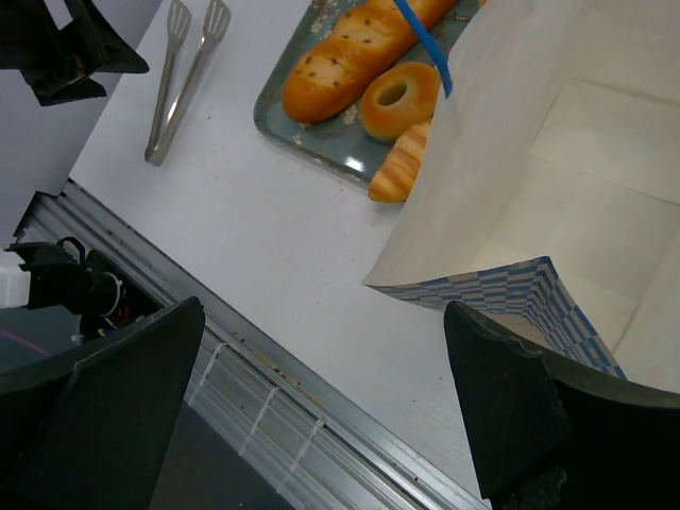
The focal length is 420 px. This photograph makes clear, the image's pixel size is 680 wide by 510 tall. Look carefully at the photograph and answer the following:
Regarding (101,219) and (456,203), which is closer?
(456,203)

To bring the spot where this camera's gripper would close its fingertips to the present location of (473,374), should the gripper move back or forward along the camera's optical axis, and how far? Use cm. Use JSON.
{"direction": "back", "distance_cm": 3.0}

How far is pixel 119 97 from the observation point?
0.731m

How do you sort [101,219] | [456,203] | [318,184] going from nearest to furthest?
1. [456,203]
2. [318,184]
3. [101,219]

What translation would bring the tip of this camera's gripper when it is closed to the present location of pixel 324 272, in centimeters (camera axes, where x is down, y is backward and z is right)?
(-0.3, -35.2, -1.3)

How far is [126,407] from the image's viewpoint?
9.7 centimetres

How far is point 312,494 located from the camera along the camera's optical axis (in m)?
0.457

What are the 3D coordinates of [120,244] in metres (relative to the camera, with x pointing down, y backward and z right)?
(-0.026, -0.663, -0.352)

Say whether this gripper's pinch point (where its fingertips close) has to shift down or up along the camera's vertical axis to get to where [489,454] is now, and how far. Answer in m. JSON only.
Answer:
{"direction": "down", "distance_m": 0.033}

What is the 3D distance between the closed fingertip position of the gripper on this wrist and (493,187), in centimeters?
22.0

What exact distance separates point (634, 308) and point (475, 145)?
24.5 cm

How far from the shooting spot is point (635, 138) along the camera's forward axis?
390mm

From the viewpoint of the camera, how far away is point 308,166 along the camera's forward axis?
0.540m

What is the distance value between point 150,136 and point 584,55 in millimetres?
590

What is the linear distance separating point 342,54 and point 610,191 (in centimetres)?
31.9

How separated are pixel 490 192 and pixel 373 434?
0.279 m

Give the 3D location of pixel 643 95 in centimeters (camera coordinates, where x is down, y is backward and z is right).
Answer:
(-15.7, -38.8, 28.6)

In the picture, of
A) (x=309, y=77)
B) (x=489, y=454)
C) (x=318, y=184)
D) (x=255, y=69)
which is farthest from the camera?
(x=255, y=69)

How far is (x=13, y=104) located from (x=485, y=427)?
2.813 feet

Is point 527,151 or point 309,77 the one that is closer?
point 527,151

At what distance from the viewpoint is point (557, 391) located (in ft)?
0.243

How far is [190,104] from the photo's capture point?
2.143 feet

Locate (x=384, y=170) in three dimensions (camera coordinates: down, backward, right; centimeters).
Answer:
(-9.5, -43.8, 4.6)

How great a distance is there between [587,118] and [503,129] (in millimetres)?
209

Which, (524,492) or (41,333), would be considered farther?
(41,333)

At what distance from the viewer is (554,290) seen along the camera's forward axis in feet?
0.547

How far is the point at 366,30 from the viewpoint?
0.474 meters
